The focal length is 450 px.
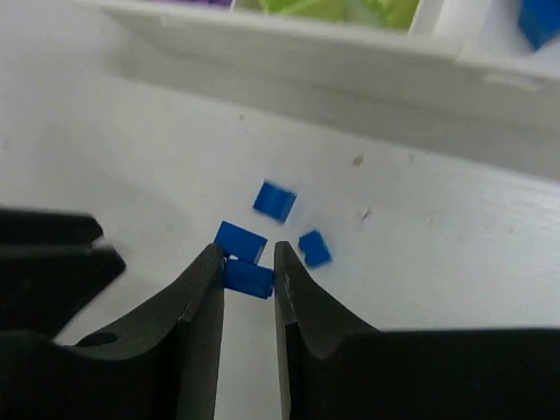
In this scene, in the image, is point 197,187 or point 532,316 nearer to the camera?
point 532,316

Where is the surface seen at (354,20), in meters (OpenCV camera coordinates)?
(0.038, -0.096, 0.225)

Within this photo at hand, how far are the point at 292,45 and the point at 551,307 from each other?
14.6cm

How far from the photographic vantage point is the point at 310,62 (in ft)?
0.65

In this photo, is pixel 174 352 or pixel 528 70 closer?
pixel 174 352

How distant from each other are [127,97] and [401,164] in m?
0.17

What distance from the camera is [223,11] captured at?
182 mm

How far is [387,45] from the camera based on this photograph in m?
0.15

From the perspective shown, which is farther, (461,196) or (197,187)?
(197,187)

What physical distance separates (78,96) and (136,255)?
4.82 inches

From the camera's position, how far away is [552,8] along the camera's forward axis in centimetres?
18.0

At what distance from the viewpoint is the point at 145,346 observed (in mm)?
68

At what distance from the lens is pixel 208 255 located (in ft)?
0.43

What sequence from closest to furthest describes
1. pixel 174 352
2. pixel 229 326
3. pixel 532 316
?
1. pixel 174 352
2. pixel 532 316
3. pixel 229 326

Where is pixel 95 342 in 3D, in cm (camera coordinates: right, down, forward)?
(-2.9, 2.1, 7.1)

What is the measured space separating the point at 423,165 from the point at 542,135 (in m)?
0.05

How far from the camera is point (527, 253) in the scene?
0.18 meters

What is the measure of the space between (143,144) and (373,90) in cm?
14.0

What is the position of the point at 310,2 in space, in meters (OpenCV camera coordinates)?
(0.013, -0.086, 0.183)

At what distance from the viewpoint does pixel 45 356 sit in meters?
0.04

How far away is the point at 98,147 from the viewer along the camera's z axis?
277 mm

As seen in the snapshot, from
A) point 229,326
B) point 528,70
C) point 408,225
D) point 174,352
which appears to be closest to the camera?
point 174,352

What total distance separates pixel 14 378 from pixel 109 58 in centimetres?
29.2
